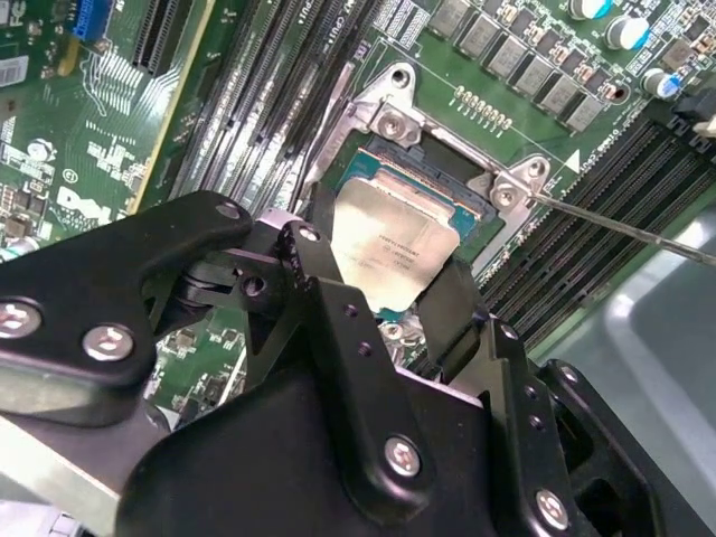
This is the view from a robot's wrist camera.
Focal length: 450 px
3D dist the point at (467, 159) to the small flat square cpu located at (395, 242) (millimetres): 38
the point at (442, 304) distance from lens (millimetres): 147
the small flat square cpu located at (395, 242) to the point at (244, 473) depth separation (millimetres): 90
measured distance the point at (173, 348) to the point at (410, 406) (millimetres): 157
